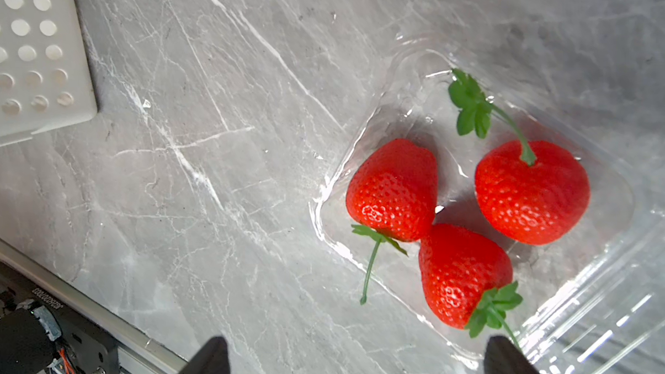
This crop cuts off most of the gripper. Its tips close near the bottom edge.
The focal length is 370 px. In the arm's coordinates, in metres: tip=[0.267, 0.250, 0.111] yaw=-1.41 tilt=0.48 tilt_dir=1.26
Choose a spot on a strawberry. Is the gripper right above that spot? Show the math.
Strawberry: pixel (392, 193)
Where the gripper would land: (436, 224)
Offset right in the image ≈ -0.016 m
Offset up in the image ≈ 0.016 m
Image right, in the arm's axes = (cos(yaw), sin(yaw)) = (cos(-1.41), sin(-1.41)) = (0.160, -0.987)
Image up, in the arm's axes = (-sin(yaw), cos(yaw)) = (0.987, 0.160)
Move = offset right × image right + offset up × image up = -0.016 × (0.160, -0.987) + 0.016 × (0.987, 0.160) = (0.013, 0.018) m
Goal = tip + move = (0.267, 0.250) + (0.013, 0.018) = (0.280, 0.268) m
Length of the move = √(0.013² + 0.018²) = 0.022 m
Lined up (within 0.02 m)? 0.022 ≥ 0.02, so no
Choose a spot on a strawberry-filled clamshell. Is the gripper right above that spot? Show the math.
Strawberry-filled clamshell: pixel (414, 113)
Where the gripper would land: (436, 224)
Offset right in the image ≈ -0.016 m
Offset up in the image ≈ 0.042 m
Image right, in the arm's axes = (cos(yaw), sin(yaw)) = (cos(-1.41), sin(-1.41)) = (0.160, -0.987)
Image up, in the arm's axes = (-sin(yaw), cos(yaw)) = (0.987, 0.160)
Move = offset right × image right + offset up × image up = -0.016 × (0.160, -0.987) + 0.042 × (0.987, 0.160) = (0.039, 0.023) m
Goal = tip + move = (0.267, 0.250) + (0.039, 0.023) = (0.306, 0.273) m
Length of the move = √(0.039² + 0.023²) = 0.045 m
Lined up (within 0.02 m)? 0.045 ≥ 0.02, so no
